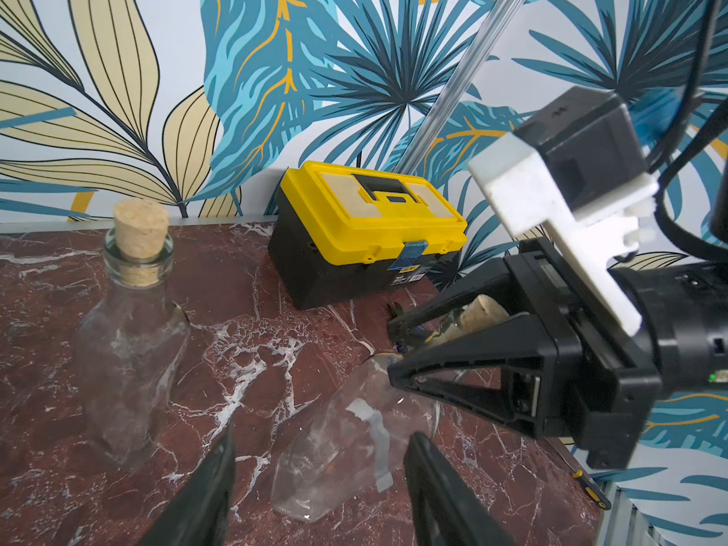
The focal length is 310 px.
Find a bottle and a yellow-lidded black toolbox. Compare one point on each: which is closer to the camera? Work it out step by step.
Bottle: at (133, 332), depth ≈ 16.9 cm
Yellow-lidded black toolbox: at (366, 226), depth ≈ 42.2 cm
Depths: 16.9 < 42.2
Closer to the camera: bottle
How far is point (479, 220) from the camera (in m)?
0.701
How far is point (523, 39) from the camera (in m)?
0.597
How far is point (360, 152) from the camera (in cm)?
70.6
